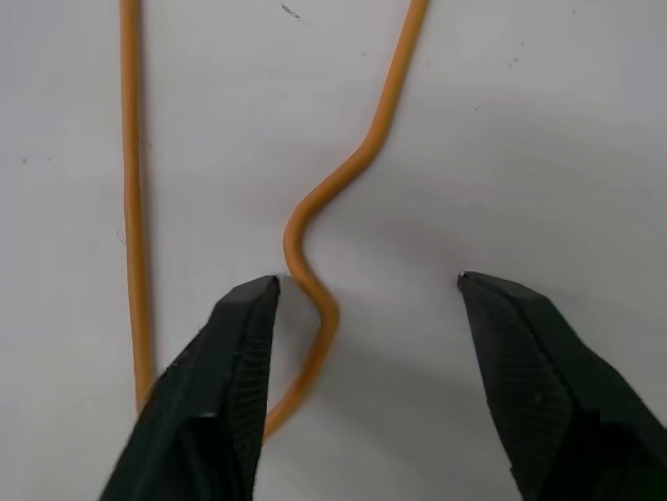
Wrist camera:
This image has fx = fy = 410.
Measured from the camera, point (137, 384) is 4.3 in away.
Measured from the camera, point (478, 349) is 3.7 in away.
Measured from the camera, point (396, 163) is 4.1 in away.
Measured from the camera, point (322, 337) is 4.1 in away.
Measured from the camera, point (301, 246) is 4.2 in away.
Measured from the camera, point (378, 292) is 4.1 in away.
